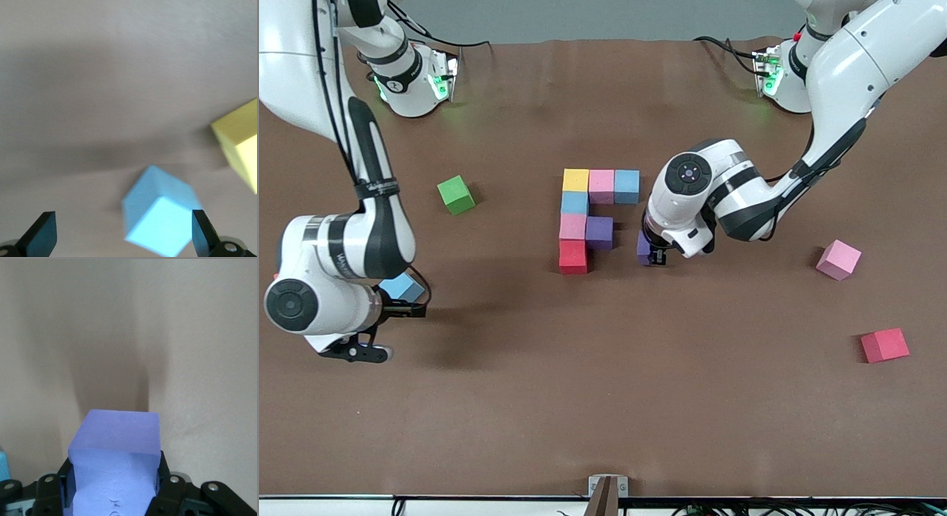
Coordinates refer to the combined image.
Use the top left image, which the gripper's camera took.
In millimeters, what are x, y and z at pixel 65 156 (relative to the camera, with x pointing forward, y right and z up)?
(259, -70, -31)

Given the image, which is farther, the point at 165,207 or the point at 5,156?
the point at 5,156

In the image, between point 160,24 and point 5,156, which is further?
point 5,156

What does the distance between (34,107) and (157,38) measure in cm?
14.2

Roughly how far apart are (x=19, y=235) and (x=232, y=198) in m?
0.276

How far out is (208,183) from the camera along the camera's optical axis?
280 mm

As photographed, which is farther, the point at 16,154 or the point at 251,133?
the point at 16,154

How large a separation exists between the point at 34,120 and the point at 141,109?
0.366 ft

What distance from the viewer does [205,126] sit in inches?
9.99

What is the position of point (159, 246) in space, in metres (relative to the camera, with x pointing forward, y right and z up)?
(0.232, 0.031, -0.121)

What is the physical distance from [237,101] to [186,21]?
0.102 metres

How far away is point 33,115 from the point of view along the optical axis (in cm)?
24.2

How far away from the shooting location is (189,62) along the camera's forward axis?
0.230 metres

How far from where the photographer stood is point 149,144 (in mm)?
259

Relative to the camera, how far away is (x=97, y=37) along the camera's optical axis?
22.0 cm

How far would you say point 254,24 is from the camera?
22.0cm

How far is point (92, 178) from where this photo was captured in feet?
0.886
